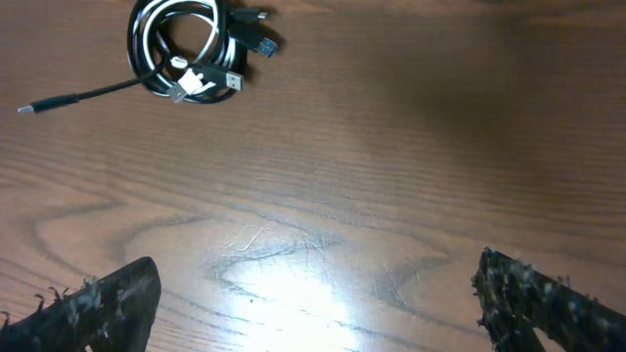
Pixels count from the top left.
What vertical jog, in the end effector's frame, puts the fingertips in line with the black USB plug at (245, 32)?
Up 2.7 inches

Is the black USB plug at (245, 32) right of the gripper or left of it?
Left

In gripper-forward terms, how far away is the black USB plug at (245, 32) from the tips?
Approx. 7.7 inches

